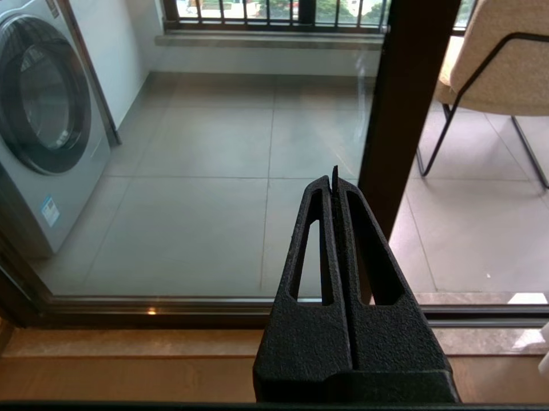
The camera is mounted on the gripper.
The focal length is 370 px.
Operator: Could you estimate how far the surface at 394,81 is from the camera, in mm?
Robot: 563
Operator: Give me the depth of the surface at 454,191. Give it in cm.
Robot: 162
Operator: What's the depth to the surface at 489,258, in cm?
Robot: 135
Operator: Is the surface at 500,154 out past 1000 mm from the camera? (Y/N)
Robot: Y
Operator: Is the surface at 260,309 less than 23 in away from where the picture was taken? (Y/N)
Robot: N
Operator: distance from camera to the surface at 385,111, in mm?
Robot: 600
